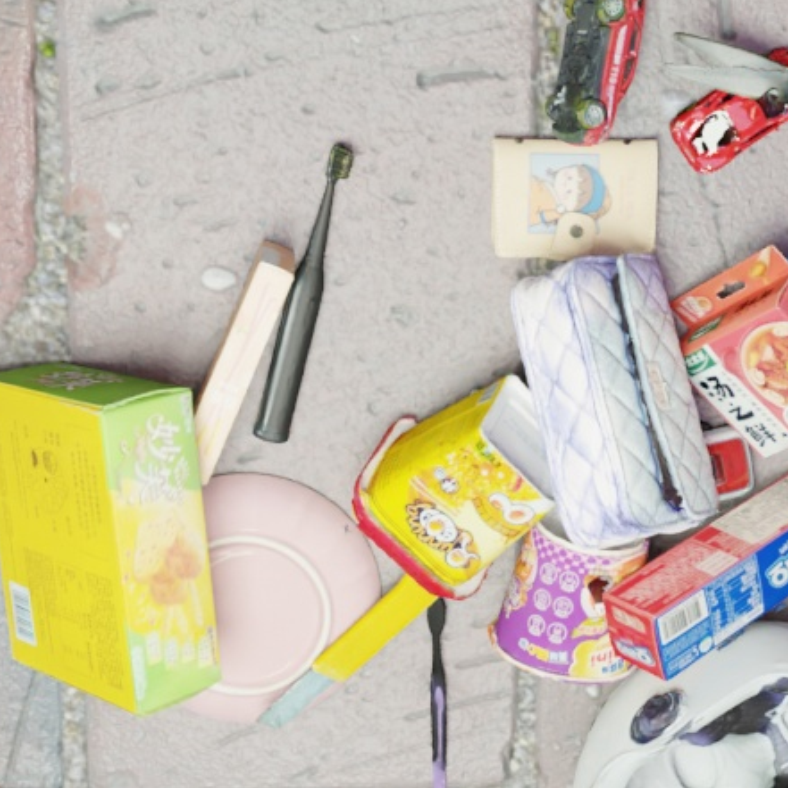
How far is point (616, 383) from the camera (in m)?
1.064
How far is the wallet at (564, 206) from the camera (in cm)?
114.2
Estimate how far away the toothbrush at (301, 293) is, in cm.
113.3
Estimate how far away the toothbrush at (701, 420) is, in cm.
118.6
